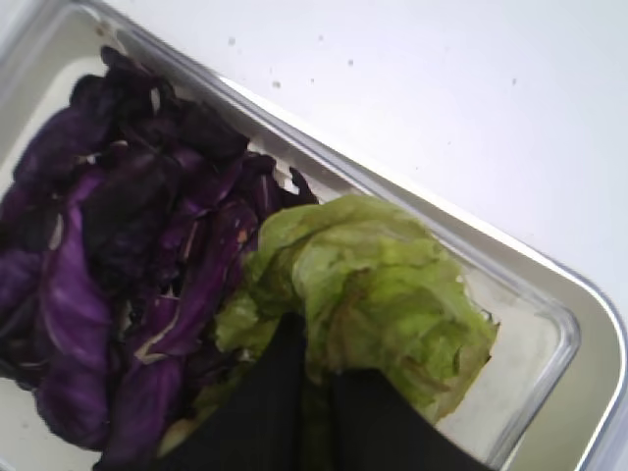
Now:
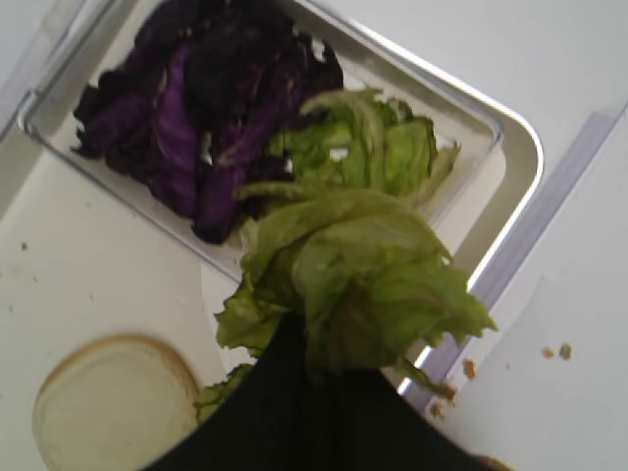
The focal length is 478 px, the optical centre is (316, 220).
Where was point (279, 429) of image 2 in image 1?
on the gripper
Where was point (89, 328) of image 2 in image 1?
out of view
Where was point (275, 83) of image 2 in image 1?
[221, 234]
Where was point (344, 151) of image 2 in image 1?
hidden
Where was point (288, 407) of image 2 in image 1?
on the gripper
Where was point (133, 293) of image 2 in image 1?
out of view
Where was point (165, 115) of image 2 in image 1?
[59, 284]
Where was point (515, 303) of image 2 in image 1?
out of view
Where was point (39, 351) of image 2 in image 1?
out of view
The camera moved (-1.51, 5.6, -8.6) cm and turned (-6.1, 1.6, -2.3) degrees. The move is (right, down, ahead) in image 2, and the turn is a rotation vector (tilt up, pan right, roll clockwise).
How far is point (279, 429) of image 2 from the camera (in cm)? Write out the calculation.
In image 1: it moves with the camera, so can't triangulate
Depth by eye ≈ 7.1 cm
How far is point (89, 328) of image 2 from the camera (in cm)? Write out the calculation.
In image 1: out of view, so can't triangulate
Depth by eye ≈ 27.7 cm
